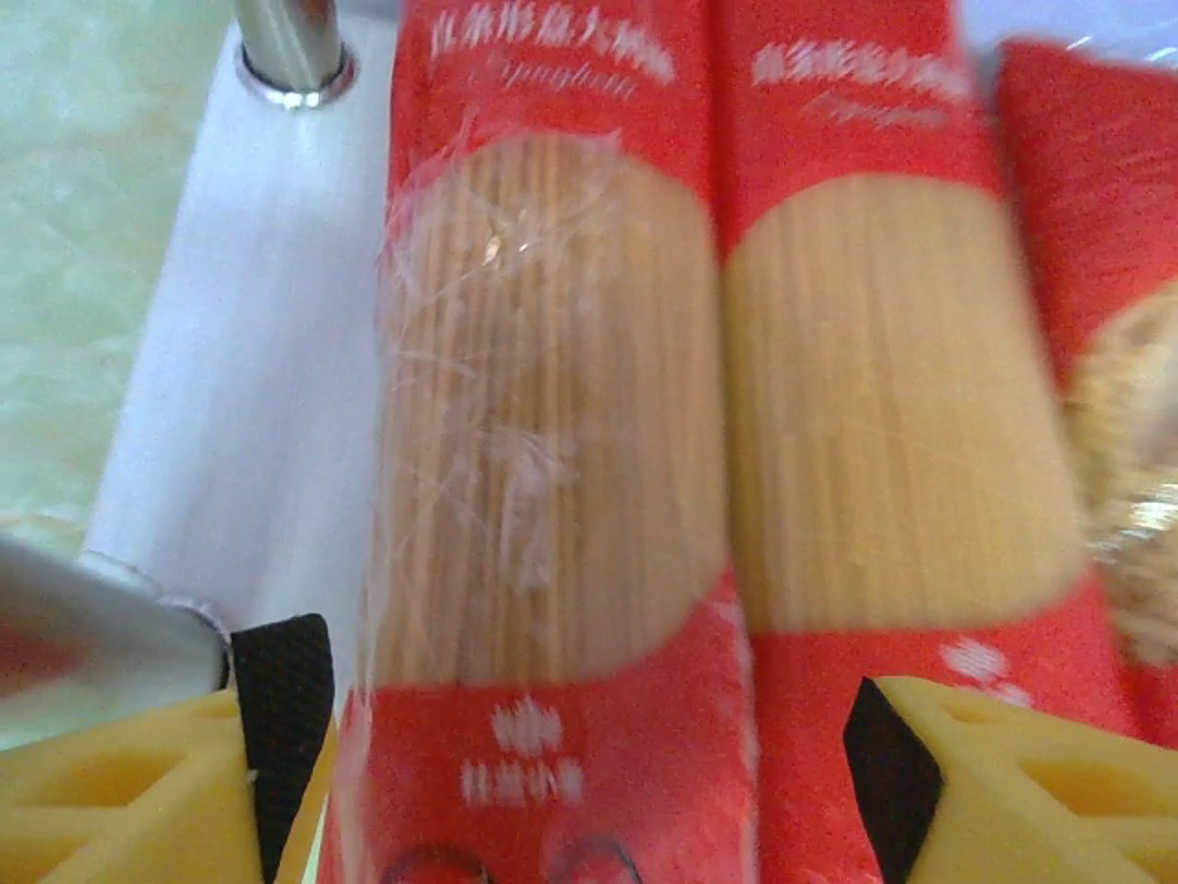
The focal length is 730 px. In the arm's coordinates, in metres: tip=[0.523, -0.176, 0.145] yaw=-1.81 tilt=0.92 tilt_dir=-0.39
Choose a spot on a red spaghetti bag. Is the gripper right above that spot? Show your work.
Red spaghetti bag: at (554, 444)
Spot straight below the gripper: (568, 682)
Gap right in the picture ≈ -0.003 m
Gap up in the picture ≈ 0.041 m
Picture right, in the arm's axes = (cos(yaw), sin(yaw)) = (cos(-1.81), sin(-1.81)) = (-0.237, -0.972)
Picture up, in the arm's axes = (-sin(yaw), cos(yaw)) = (0.972, -0.237)
Move = gap right · picture right + gap up · picture up = -0.003 · (-0.237, -0.972) + 0.041 · (0.972, -0.237) = (0.041, -0.007) m
New position = tip + move = (0.523, -0.176) + (0.041, -0.007) = (0.564, -0.183) m
Distance to move = √(0.041² + (-0.007)²) = 0.042 m
Lined up (within 0.02 m)? 0.042 ≥ 0.02, so no
